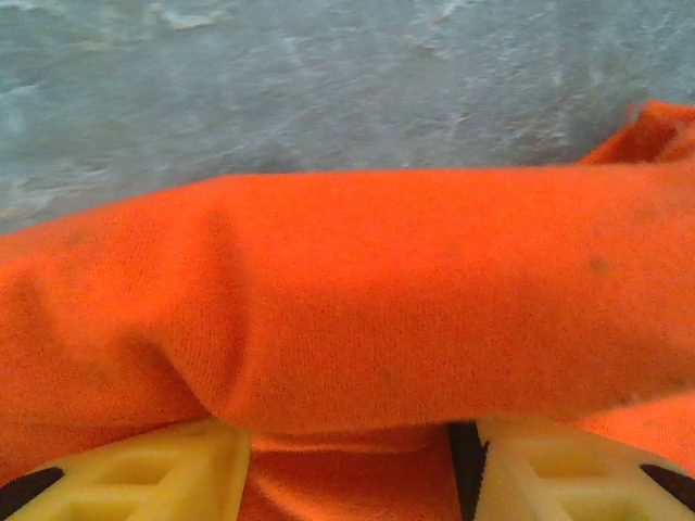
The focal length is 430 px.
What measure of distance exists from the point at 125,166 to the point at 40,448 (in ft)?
0.196

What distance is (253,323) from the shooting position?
0.076 meters

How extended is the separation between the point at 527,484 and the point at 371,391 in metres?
0.028

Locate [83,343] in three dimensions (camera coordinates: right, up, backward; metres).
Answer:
(-0.047, -0.015, -0.077)

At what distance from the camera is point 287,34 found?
95 mm

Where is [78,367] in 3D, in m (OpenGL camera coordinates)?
(-0.048, -0.019, -0.077)

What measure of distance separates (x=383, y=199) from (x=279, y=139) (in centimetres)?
3.0

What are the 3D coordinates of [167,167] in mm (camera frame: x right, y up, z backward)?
(-38, 21, -94)

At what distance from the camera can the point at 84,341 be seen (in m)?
0.077

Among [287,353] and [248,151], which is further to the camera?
[248,151]

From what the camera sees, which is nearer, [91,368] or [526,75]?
[91,368]

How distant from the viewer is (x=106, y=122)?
90mm

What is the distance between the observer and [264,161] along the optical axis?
0.321ft

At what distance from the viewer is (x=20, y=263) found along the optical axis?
0.080 m

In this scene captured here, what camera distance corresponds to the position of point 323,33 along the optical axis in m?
0.097

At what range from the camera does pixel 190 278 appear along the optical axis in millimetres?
78

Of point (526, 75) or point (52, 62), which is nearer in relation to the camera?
point (52, 62)

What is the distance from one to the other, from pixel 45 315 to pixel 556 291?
0.095 meters

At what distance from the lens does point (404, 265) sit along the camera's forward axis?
0.257 ft

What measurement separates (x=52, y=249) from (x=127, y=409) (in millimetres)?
34
